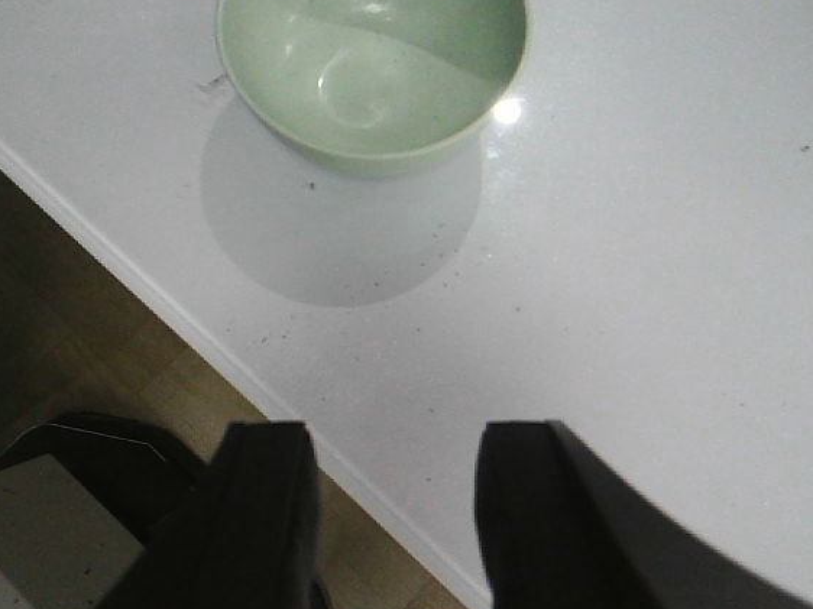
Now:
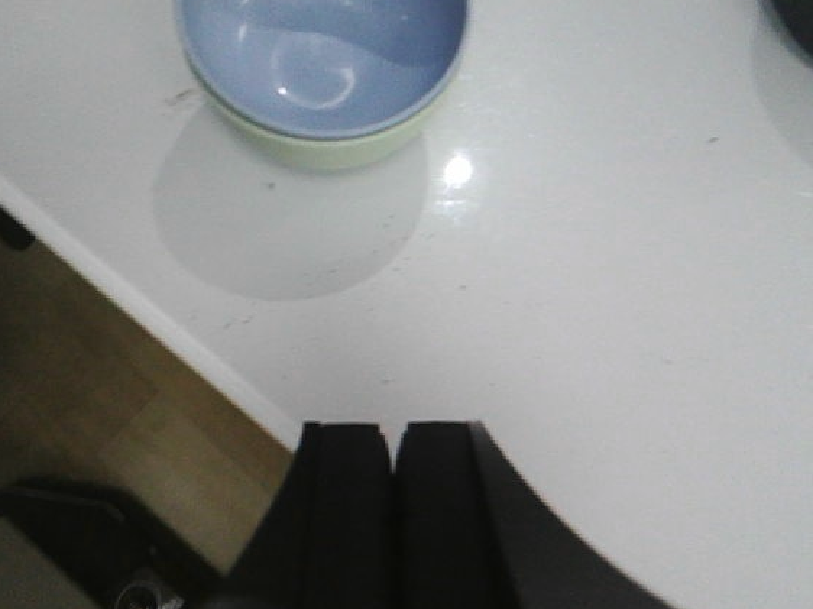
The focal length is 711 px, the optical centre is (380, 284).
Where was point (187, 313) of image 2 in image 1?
[222, 324]
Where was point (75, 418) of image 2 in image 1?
[120, 357]
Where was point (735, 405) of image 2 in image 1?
[802, 452]
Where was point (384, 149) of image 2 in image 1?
[436, 161]
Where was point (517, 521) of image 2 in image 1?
on the gripper
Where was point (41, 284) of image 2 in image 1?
hidden
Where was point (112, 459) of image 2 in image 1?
[154, 398]
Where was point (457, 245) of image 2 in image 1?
[510, 260]
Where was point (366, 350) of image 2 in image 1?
[407, 373]
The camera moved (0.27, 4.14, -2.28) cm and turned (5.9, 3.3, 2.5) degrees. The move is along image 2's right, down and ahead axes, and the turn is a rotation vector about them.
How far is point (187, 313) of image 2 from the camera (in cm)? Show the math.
Same point in image 1: (222, 324)
Lens distortion: small
Corrected for the turn = (222, 324) rotated by (-5.9, -3.3, -2.5) degrees = (180, 407)
Parallax in y = 407 − 313 = 94 px
Pixels from centre = 407 − 284 = 123 px
Depth = (focal length × move down − pixels from centre × move ahead) / parallax = (711 × 4.14 − 123 × (-2.28)) / 94 = (2943.54 − (-280.44)) / 94 = 3223.98 / 94 = 34.3 cm
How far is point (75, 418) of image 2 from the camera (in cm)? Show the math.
Same point in image 1: (120, 357)
Lens distortion: small
Corrected for the turn = (120, 357) rotated by (-5.9, -3.3, -2.5) degrees = (73, 447)
Parallax in y = 447 − 418 = 29 px
Pixels from centre = 447 − 284 = 163 px
Depth = (focal length × move down − pixels from centre × move ahead) / parallax = (711 × 4.14 − 163 × (-2.28)) / 29 = (2943.54 − (-371.64)) / 29 = 3315.18 / 29 = 114.3 cm
